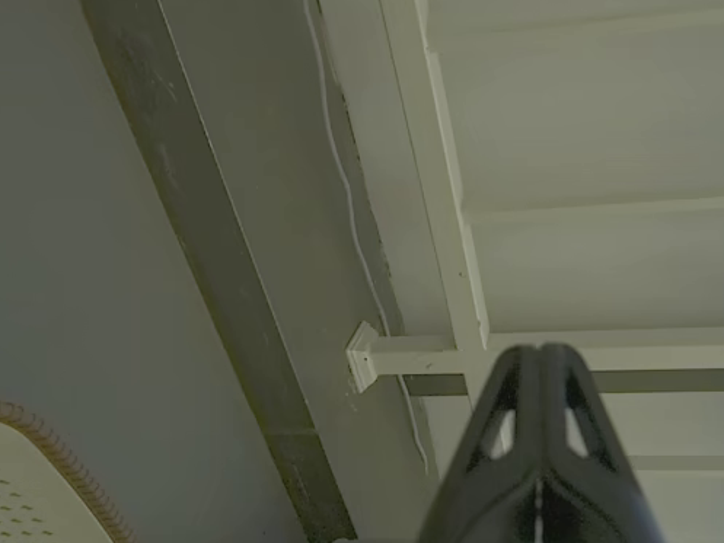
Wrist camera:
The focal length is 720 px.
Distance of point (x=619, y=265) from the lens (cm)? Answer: about 105.2 cm
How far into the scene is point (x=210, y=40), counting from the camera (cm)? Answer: about 73.3 cm
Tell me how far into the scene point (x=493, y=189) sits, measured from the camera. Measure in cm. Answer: about 106.1 cm
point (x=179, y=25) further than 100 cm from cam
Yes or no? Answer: no
